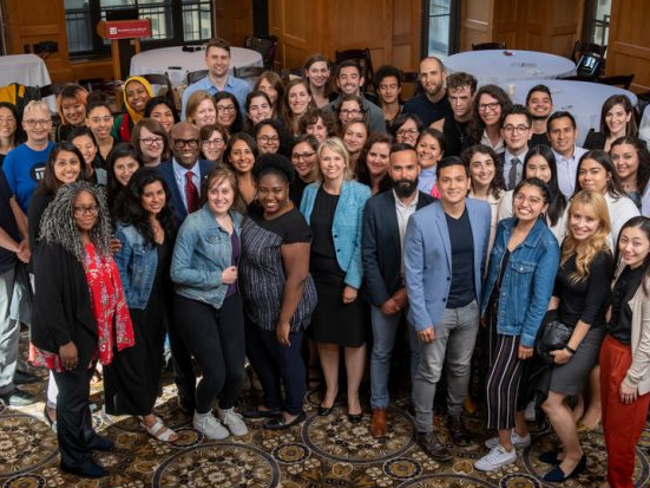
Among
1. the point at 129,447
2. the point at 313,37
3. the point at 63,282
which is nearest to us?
the point at 63,282

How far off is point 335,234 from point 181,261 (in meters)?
0.85

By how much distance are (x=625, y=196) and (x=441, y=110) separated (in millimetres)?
2039

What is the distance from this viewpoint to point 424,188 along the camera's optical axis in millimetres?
5316

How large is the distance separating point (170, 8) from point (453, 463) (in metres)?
11.1

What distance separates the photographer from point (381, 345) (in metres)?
5.21

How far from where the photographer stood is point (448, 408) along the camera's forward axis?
205 inches

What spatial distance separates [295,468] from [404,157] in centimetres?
177

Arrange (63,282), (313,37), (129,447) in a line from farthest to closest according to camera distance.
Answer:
(313,37)
(129,447)
(63,282)

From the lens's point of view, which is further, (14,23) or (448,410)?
(14,23)

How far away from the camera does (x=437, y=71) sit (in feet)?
21.9

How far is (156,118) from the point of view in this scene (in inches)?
243

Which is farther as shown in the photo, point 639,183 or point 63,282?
point 639,183

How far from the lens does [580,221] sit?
437cm

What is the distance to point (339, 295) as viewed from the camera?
17.0 ft

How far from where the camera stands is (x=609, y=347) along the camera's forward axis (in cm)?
441

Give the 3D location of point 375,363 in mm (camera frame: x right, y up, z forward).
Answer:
(290, -682, 5260)

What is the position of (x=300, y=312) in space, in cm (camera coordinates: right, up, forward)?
(-14, -38, 509)

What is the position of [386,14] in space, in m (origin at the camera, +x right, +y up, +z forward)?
(0.85, 3.16, 12.75)

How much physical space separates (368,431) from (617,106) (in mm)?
2583

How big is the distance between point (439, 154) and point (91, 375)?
2278mm

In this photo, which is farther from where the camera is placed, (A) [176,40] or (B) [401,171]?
(A) [176,40]

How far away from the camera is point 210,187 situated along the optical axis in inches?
189
